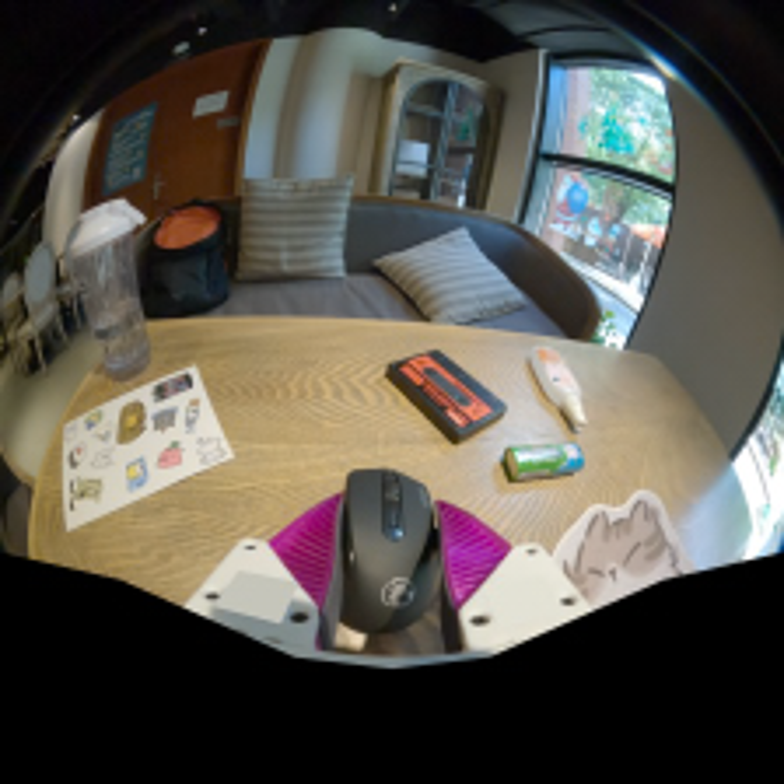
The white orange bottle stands 2.5 centimetres high.
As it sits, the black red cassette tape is 1.7 centimetres tall.
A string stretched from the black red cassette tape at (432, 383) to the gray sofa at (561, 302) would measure 107.2 centimetres.
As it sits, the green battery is 2.4 centimetres tall.
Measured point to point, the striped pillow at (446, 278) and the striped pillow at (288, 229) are 61.0 centimetres apart.
